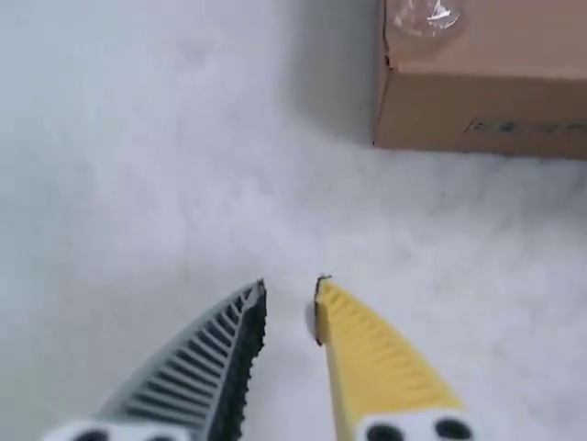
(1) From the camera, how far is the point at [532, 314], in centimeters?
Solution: 15.2 centimeters
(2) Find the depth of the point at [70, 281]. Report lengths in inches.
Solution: 6.5 inches
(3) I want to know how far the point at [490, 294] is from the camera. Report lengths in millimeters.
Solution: 156 millimeters
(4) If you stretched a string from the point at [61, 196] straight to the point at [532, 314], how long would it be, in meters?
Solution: 0.193 meters
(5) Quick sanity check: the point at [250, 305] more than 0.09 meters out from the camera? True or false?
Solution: true
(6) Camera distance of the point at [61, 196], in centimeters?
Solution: 17.7 centimeters
